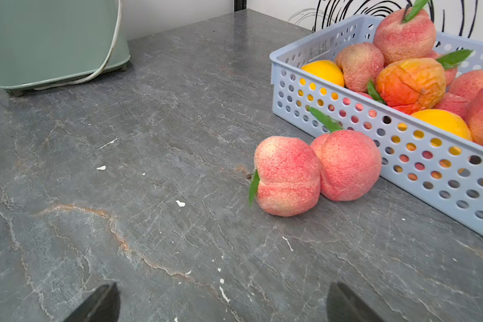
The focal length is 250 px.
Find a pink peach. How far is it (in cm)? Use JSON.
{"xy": [349, 155], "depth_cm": 23.6}
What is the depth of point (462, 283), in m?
0.21
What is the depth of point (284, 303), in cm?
20.3
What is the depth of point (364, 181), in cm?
23.8
